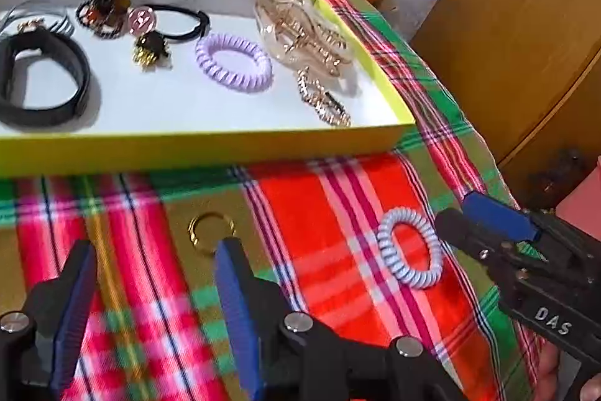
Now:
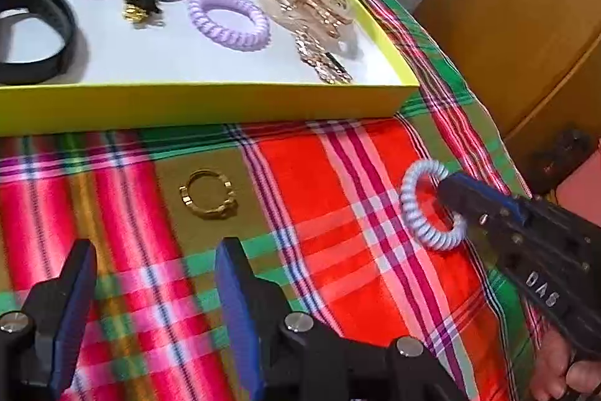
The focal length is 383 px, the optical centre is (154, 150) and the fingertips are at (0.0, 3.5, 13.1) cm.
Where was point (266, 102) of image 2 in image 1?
[268, 146]
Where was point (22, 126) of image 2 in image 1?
[39, 169]
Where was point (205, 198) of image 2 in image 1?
[210, 237]
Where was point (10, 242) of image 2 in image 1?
[31, 278]
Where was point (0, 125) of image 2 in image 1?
[19, 168]
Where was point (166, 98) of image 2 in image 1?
[175, 144]
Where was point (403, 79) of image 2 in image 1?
[399, 118]
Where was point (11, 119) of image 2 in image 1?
[30, 162]
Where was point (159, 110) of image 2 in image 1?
[168, 154]
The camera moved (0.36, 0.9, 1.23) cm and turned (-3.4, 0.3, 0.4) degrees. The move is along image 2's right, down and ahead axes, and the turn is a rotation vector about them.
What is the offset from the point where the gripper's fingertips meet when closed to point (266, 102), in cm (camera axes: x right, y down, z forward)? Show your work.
In image 1: (268, 146)
Lens distortion: too large to triangulate
Estimated depth ≈ 17.3 cm
Right of the camera ≈ 5.3 cm
Down from the camera ≈ -2.2 cm
From the fingertips = (right, down, depth) - fingertips = (5.3, -2.2, 17.3) - (0.0, 3.5, 13.1) = (5.3, -5.7, 4.2) cm
If I closed now, would that point be between the fingertips? no
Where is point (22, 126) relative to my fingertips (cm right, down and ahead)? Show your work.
In image 1: (39, 169)
Lens distortion: too large to triangulate
Estimated depth ≈ 15.1 cm
Right of the camera ≈ -5.4 cm
Down from the camera ≈ -1.0 cm
From the fingertips = (right, down, depth) - fingertips = (-5.4, -1.0, 15.1) - (0.0, 3.5, 13.1) = (-5.4, -4.5, 2.0) cm
If I closed now, would that point be between the fingertips? no
